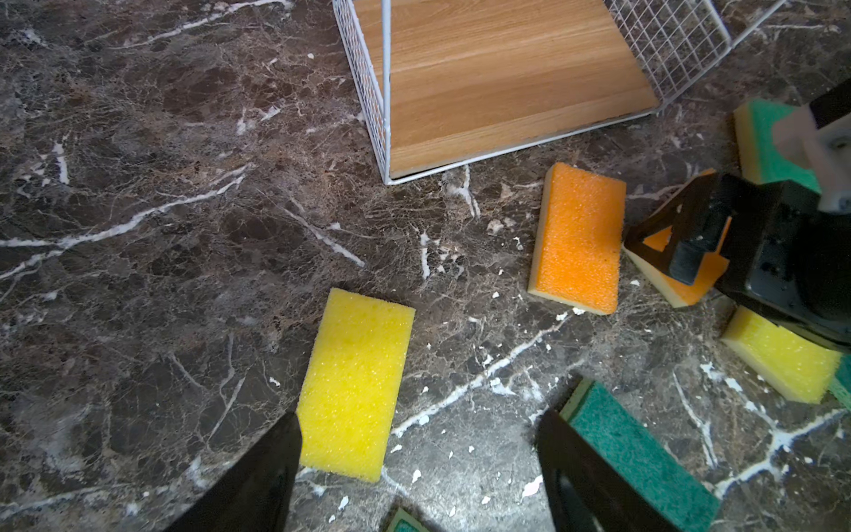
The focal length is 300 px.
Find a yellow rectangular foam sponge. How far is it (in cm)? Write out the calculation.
Pixel: (350, 389)
Edges: (306, 374), (397, 394)
Size in pixels = √((397 − 306)² + (394 − 374)²) = 93 px
Physical size ≈ 6.7 cm
Depth = focal length × physical size ÷ size in pixels = 300 × 6.7 ÷ 93 = 21.6 cm
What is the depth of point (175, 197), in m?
0.26
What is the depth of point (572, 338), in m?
0.26
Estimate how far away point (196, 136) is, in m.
0.28
